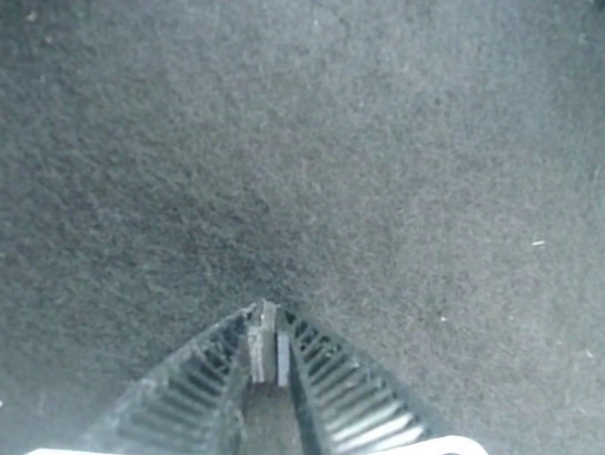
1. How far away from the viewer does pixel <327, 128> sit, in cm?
12.4 cm
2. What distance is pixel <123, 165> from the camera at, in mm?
118 mm
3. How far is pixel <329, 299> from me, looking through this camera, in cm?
12.9 cm
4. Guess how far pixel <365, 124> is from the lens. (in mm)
125 mm
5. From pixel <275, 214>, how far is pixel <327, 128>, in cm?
2.5 cm
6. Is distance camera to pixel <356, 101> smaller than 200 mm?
yes
